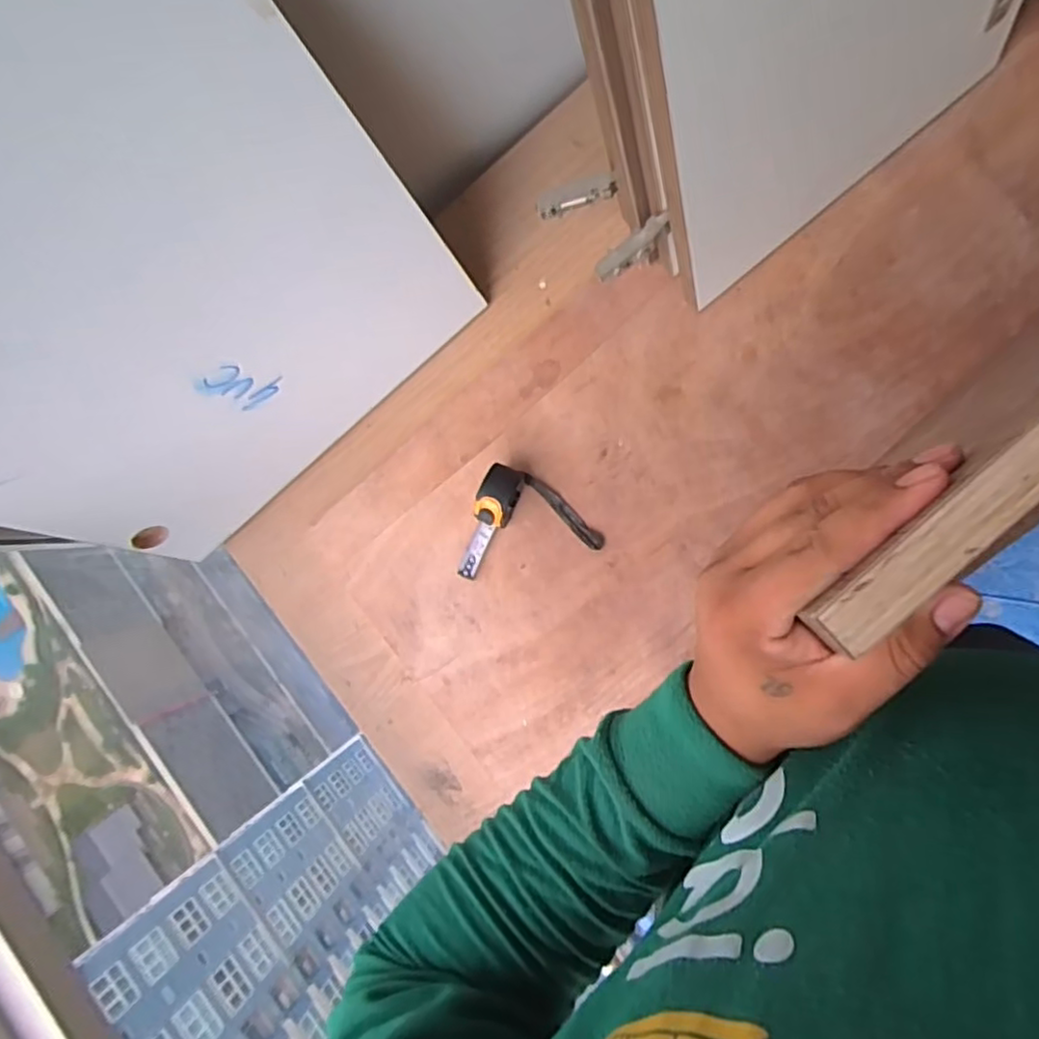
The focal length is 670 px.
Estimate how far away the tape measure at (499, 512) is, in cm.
66.7
